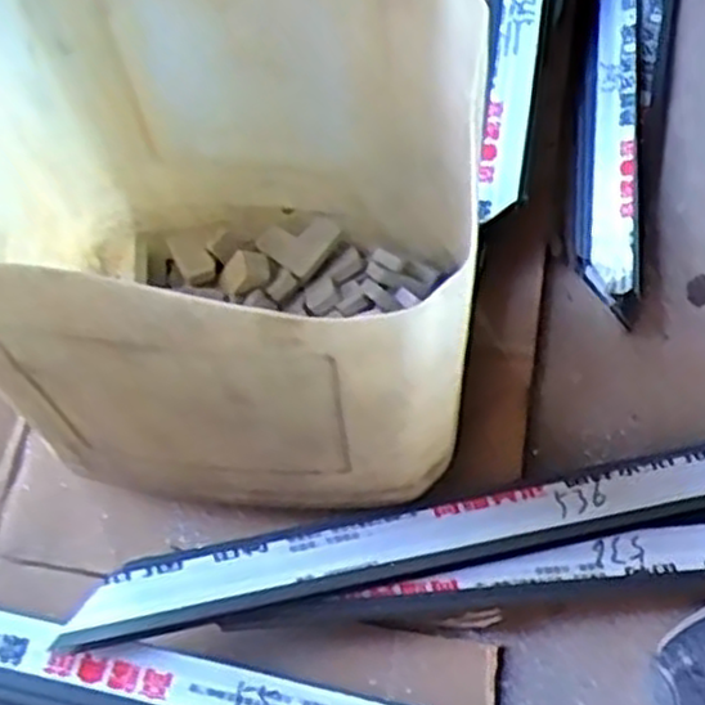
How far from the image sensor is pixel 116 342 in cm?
33.2

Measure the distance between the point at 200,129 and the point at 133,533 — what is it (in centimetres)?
22.4

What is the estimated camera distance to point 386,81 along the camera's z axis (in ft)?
1.47

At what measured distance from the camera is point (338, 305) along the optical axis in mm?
533

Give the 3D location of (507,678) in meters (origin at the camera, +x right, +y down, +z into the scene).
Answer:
(0.082, 0.172, 0.482)

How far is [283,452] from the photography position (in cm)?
42.2

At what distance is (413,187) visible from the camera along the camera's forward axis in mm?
496

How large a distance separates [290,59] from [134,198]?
0.15 meters

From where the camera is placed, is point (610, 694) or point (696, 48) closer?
point (610, 694)

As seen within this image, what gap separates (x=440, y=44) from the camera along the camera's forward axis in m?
0.42

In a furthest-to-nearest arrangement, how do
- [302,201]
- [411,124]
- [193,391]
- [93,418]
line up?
1. [302,201]
2. [411,124]
3. [93,418]
4. [193,391]

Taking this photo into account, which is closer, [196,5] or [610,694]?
[196,5]

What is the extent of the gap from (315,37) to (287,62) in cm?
2.3

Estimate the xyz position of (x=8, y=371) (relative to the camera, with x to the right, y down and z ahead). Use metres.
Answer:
(-0.136, 0.008, 0.377)

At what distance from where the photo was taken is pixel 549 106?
0.61 m

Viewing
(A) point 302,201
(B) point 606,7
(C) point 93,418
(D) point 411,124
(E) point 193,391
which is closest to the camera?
(E) point 193,391

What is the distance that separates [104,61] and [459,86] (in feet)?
0.56

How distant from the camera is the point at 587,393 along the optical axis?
0.55m

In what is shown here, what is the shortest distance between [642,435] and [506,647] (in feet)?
0.49

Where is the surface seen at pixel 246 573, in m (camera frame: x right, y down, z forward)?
(-0.053, 0.110, 0.465)

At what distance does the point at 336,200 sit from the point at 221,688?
0.27m

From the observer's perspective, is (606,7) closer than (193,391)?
No

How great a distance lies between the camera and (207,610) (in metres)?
0.46
